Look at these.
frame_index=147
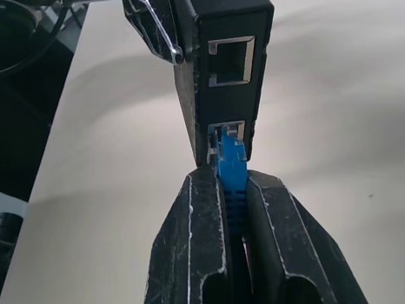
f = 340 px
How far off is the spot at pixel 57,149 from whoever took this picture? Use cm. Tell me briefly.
Roughly 31 cm.
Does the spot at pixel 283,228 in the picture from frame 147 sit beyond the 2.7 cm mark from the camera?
yes
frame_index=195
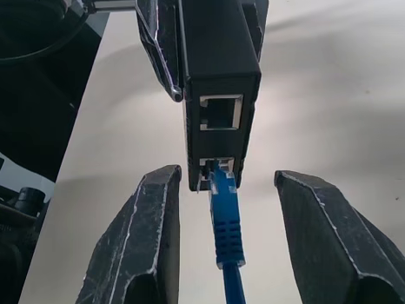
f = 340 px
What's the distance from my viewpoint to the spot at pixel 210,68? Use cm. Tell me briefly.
Depth: 9 cm.
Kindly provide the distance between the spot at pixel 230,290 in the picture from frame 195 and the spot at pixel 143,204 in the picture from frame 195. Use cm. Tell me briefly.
The distance is about 4 cm.
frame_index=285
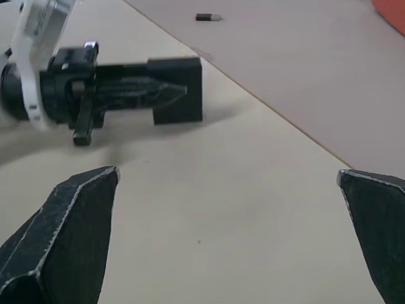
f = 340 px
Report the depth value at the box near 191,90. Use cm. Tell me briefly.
Roughly 29 cm from the viewpoint.
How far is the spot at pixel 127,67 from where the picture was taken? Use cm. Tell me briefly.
27 cm or so.
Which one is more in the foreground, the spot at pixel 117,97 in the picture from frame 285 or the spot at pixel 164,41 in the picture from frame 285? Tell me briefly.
The nearer one is the spot at pixel 117,97 in the picture from frame 285.
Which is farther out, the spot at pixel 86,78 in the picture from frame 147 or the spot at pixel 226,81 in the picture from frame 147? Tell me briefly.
The spot at pixel 86,78 in the picture from frame 147 is the more distant one.
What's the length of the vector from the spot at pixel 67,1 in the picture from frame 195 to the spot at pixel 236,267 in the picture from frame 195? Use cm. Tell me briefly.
My estimate is 27 cm.
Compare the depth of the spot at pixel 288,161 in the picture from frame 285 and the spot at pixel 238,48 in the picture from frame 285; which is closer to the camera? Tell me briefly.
Pretty sure it's the spot at pixel 288,161 in the picture from frame 285.
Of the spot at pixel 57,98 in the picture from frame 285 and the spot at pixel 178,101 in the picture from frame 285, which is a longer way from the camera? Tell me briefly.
The spot at pixel 178,101 in the picture from frame 285, by depth.
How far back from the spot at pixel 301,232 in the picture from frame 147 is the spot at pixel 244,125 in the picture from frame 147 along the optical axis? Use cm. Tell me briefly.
About 4 cm.
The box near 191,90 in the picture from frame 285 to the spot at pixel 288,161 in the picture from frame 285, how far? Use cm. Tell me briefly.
My estimate is 10 cm.
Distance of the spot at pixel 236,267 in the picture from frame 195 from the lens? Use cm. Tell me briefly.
The camera is 10 cm from the spot at pixel 236,267 in the picture from frame 195.
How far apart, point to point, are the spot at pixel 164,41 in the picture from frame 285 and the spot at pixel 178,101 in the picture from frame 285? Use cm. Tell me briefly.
The distance is about 17 cm.
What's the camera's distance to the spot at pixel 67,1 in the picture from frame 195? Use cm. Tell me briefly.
Roughly 28 cm.
